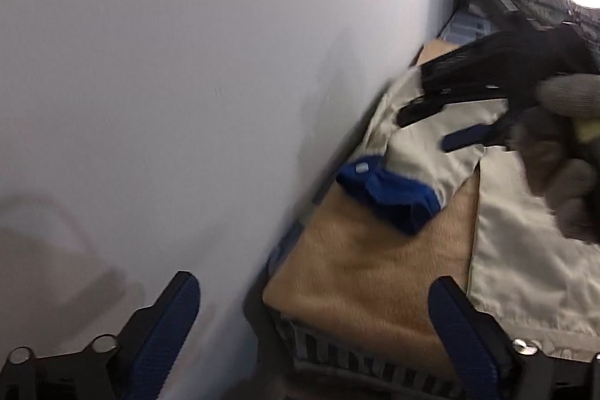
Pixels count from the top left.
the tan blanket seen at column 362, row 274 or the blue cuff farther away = blue cuff
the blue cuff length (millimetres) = 110
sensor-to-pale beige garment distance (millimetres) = 246
